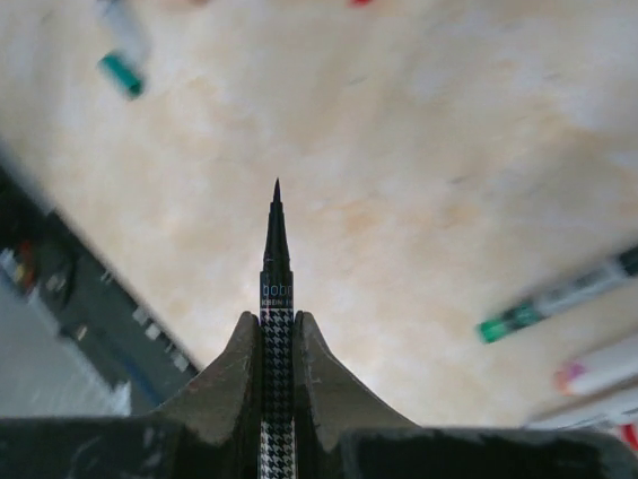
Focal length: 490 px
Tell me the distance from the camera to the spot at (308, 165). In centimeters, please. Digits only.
24.2
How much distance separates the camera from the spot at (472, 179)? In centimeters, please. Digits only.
19.7
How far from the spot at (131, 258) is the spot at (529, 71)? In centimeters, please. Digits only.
29.1
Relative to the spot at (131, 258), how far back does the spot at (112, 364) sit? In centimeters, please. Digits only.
5.5
